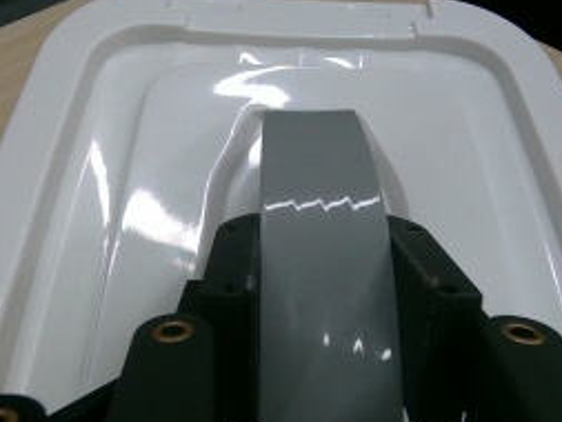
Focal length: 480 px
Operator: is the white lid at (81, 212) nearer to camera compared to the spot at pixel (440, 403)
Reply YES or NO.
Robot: NO
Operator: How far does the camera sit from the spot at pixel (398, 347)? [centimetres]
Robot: about 8.1 centimetres
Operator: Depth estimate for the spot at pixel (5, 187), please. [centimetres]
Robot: about 11.4 centimetres
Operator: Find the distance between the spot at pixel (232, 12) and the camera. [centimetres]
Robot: about 17.1 centimetres
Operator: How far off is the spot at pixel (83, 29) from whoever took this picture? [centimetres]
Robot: about 16.0 centimetres
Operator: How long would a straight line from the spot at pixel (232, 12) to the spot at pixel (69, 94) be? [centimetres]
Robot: about 6.5 centimetres
